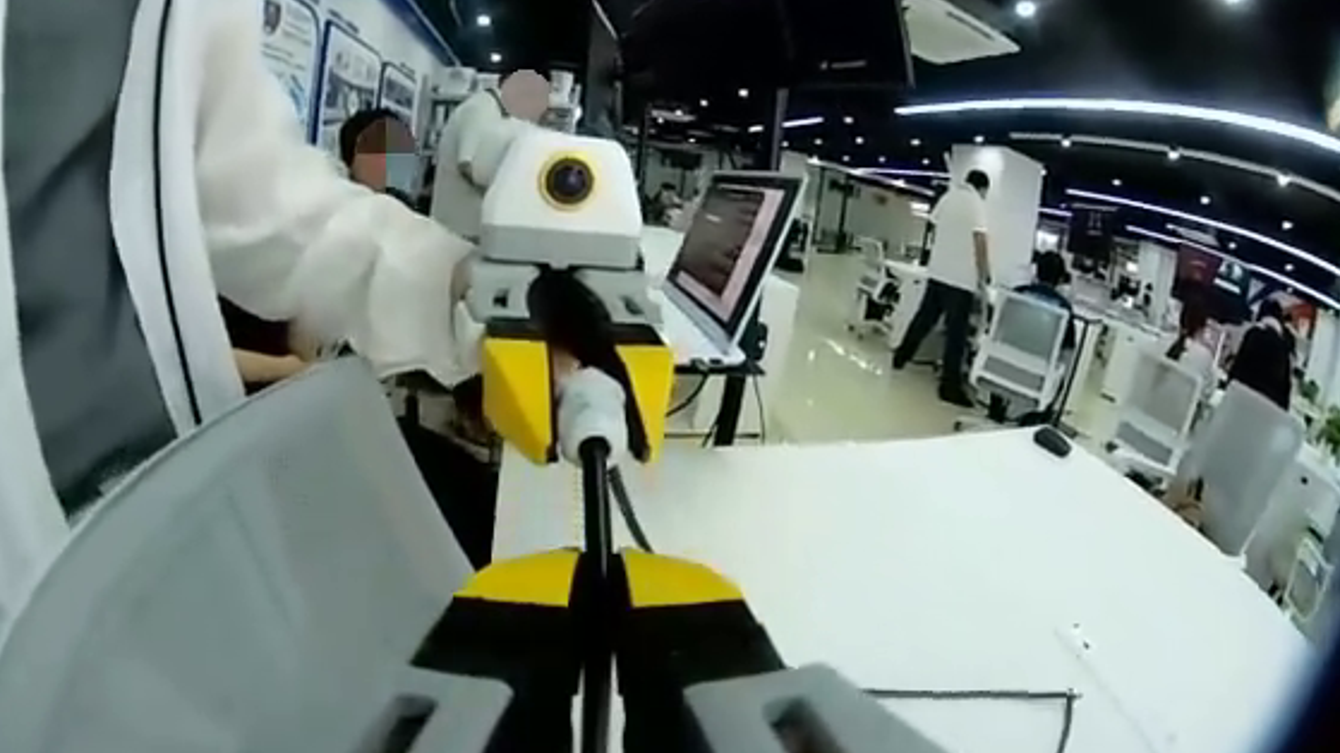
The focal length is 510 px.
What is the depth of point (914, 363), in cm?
366.7
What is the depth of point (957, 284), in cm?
287.1
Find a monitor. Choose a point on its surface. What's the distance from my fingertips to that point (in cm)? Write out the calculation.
Where the fingertips would meet: at (619, 557), depth: about 12.5 cm
Monitor: at (746, 209), depth: about 70.2 cm
Forward = object depth - fingertip depth = 70.2 - 12.5 = 57.7 cm
Right of the fingertips: about 20.2 cm
Down from the fingertips: about -23.2 cm
Total distance = sqrt(forward^2 + right^2 + down^2) = sqrt(57.7^2 + 20.2^2 + (-23.2)^2) = 65.4 cm
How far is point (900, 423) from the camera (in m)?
2.590
